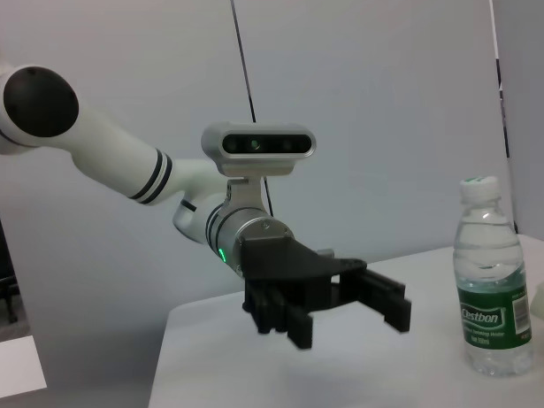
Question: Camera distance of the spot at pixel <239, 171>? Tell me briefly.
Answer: Looks like 45.6 centimetres.

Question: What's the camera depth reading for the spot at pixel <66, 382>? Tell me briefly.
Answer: The camera is 88.8 centimetres from the spot at pixel <66, 382>.

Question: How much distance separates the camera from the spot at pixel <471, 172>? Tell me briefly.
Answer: It's 90.0 centimetres away.

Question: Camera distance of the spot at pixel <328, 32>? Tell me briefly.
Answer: 84.9 centimetres, roughly.

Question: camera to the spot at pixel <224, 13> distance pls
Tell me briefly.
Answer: Maybe 83.4 centimetres.

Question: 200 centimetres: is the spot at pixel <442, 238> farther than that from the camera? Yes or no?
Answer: no

